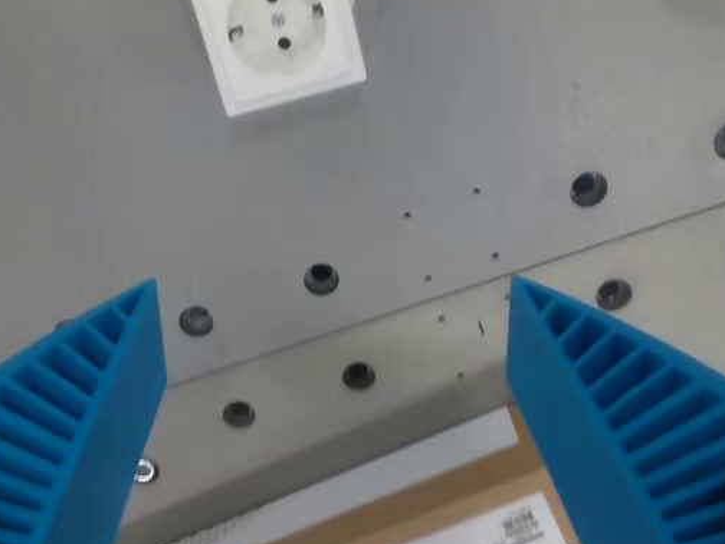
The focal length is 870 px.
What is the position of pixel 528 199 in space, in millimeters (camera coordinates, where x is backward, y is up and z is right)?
(-439, 36, 83)

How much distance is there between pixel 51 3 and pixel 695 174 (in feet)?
1.04

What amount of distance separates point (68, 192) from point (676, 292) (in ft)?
1.04

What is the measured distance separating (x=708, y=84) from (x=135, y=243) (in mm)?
288

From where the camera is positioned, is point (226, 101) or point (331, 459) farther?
point (331, 459)

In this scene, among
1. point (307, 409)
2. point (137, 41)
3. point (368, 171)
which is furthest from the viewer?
point (307, 409)

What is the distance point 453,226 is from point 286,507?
187mm

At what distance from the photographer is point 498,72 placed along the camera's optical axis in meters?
0.41

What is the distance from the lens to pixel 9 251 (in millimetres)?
436

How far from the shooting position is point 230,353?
46.6 cm

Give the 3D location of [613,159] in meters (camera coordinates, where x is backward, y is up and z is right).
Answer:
(-0.434, 0.055, 0.123)

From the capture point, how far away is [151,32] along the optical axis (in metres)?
0.40

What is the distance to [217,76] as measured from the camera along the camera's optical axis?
363mm

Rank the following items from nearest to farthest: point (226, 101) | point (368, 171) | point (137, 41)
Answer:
point (226, 101) → point (137, 41) → point (368, 171)

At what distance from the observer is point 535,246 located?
450 mm

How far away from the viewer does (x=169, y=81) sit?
16.04 inches

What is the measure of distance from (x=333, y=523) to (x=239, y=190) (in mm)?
183

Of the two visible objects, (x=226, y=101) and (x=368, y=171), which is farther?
(x=368, y=171)

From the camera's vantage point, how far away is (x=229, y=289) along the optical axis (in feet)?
1.48

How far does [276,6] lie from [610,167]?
0.598 ft

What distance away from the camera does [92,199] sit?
1.403ft

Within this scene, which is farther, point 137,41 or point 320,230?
point 320,230

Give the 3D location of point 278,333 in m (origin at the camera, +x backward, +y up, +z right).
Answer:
(-0.462, -0.033, -0.045)
